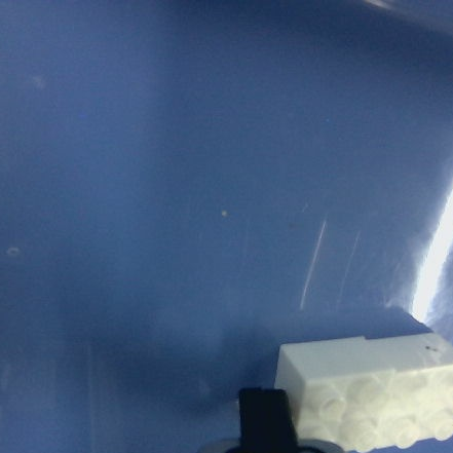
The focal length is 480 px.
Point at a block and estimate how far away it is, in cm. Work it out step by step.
Position in the image: (364, 394)
Endpoints: (371, 340), (377, 447)
Span in pixels = sqrt((377 - 371)^2 + (447 - 340)^2) = 107 px
Real span ≈ 3.4 cm
Depth = focal length * real span / span in pixels = 480 * 3.4 / 107 = 15.3 cm
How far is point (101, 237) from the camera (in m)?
0.13
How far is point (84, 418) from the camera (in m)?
0.15
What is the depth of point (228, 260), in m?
0.14
